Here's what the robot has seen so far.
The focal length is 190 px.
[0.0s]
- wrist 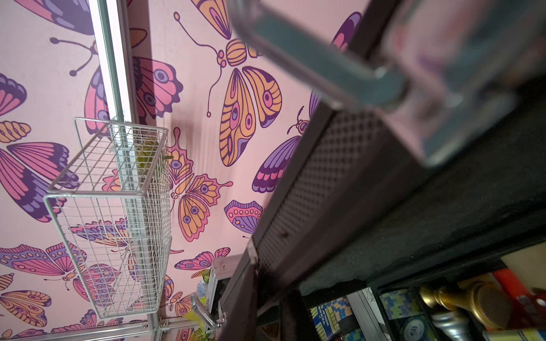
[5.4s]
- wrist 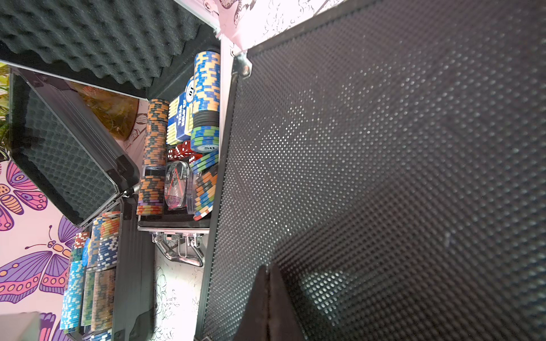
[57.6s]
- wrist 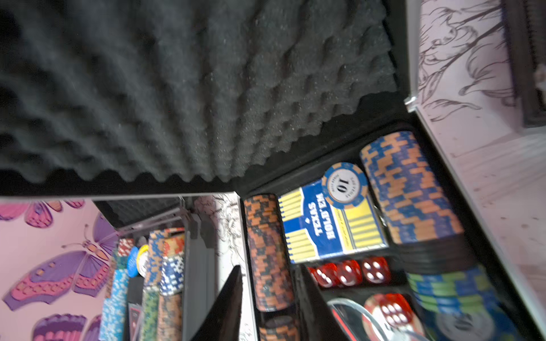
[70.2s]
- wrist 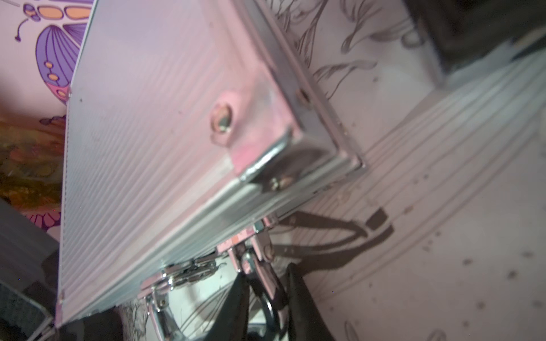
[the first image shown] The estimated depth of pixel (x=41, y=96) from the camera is 294 millimetres.
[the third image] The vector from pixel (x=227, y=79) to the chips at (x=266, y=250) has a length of 165 millimetres.
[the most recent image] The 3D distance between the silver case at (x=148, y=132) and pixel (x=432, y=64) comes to 113 millimetres.
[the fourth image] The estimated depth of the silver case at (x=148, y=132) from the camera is 77 millimetres.
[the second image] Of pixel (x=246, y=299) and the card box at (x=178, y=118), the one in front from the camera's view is pixel (x=246, y=299).
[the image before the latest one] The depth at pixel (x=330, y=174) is 182 millimetres.
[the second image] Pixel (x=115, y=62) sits 267 millimetres from the camera.
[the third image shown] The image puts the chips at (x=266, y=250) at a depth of 199 millimetres.
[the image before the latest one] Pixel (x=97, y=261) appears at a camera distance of 529 millimetres.
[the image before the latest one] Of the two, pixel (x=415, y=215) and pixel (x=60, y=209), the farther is pixel (x=60, y=209).
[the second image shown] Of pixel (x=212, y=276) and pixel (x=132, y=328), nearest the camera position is pixel (x=212, y=276).
